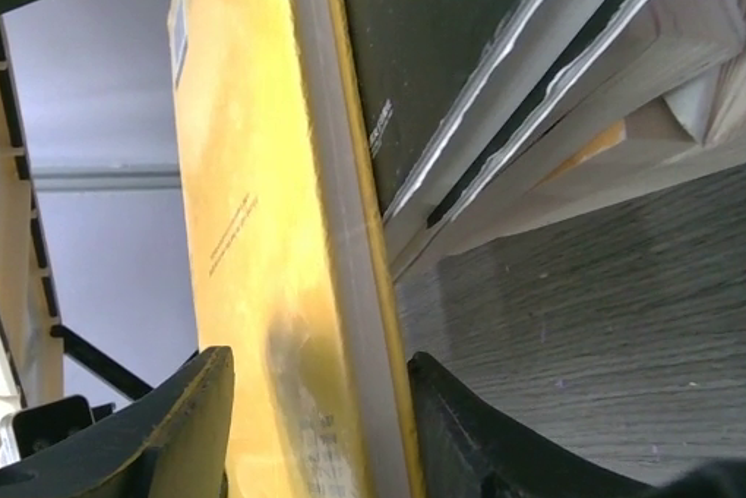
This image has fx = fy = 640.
Verify: TCP axis passes within 0.011 metres of the yellow book at (294, 298). Return a boolean.
false

